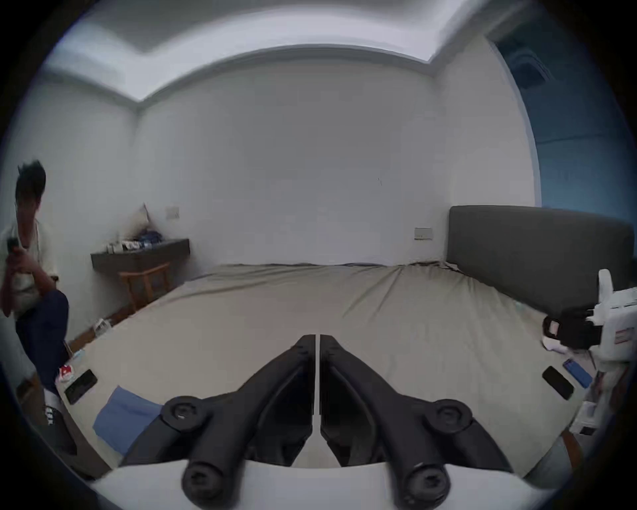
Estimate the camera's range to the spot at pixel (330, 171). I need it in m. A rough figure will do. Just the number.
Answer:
1.3
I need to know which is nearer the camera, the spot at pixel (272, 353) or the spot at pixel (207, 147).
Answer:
spot at pixel (272, 353)
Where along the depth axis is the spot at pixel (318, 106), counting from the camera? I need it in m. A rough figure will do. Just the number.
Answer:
1.2
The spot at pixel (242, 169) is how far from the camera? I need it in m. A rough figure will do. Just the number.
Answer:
1.3
